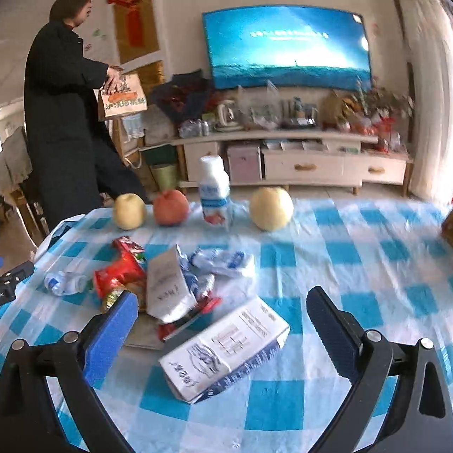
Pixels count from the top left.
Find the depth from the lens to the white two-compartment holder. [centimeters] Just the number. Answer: White two-compartment holder not found
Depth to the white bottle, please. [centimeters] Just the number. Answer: 36.6
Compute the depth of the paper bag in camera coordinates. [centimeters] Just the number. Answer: 65.7
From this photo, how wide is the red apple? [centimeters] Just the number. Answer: 7.6
